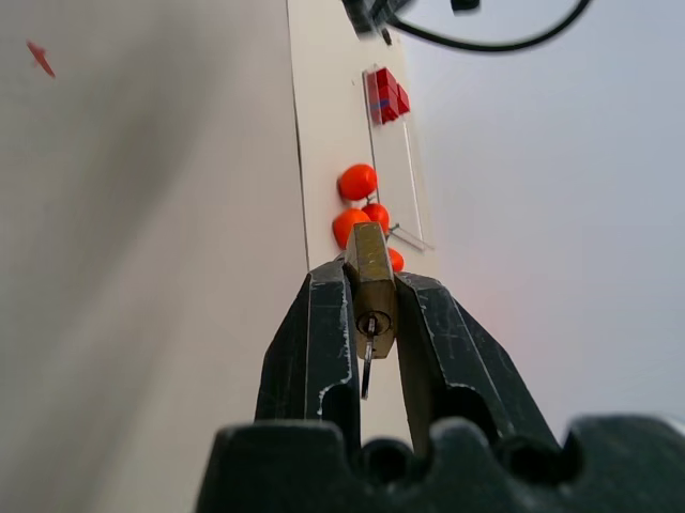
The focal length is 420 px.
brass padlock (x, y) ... (371, 282)
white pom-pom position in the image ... no white pom-pom in view
